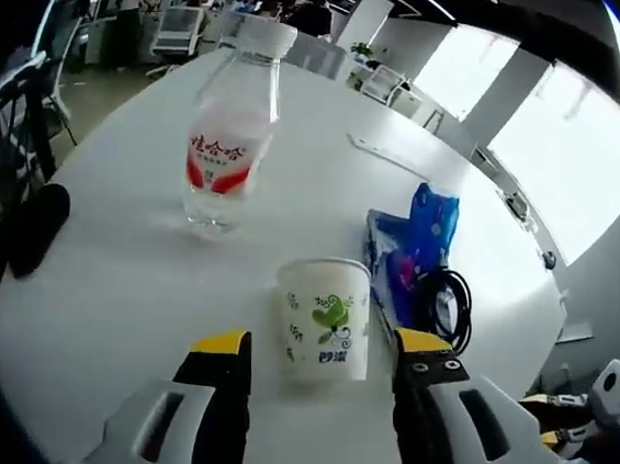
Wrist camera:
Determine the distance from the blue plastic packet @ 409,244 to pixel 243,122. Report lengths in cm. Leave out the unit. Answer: 20.7
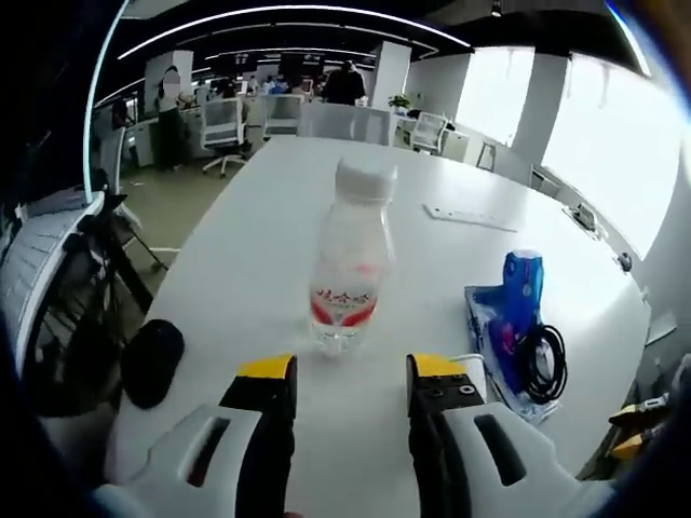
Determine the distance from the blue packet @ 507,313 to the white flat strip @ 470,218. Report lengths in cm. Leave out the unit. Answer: 32.3
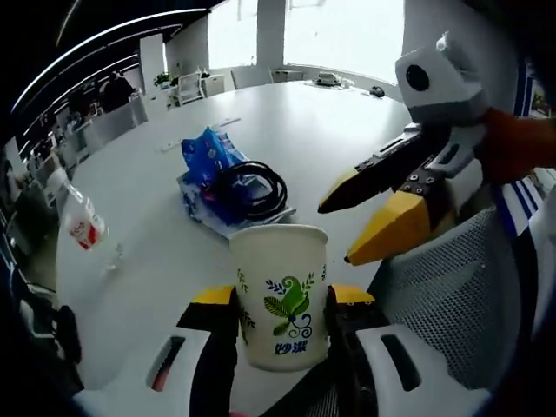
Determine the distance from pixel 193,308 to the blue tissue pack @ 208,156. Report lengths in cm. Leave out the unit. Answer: 26.9
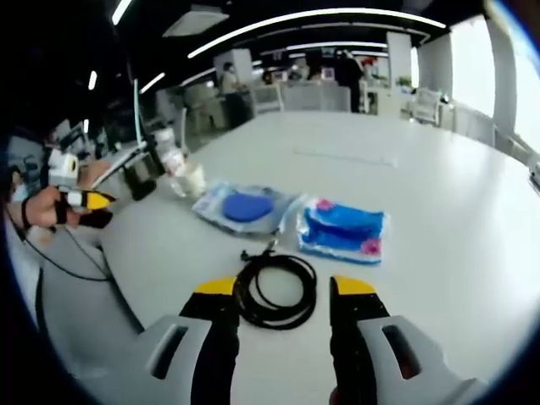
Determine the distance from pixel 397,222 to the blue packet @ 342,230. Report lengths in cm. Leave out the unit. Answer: 10.8
